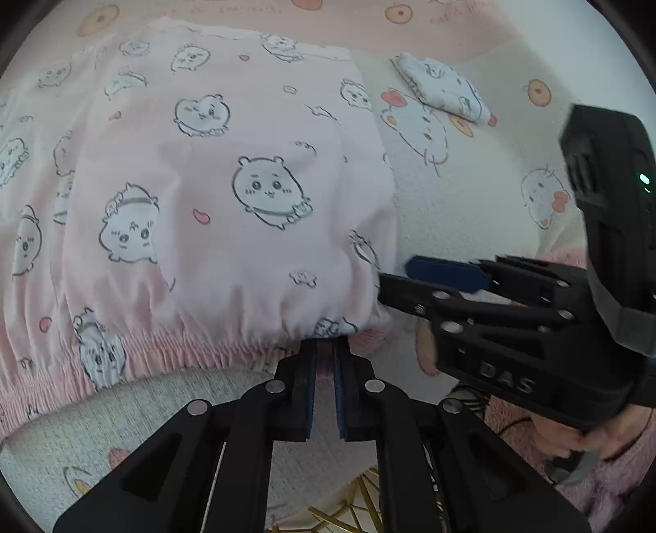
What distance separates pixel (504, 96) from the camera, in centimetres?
33.2
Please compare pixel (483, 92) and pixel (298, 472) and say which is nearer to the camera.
pixel (298, 472)
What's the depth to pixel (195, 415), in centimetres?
6.0
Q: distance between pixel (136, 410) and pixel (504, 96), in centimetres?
70.1
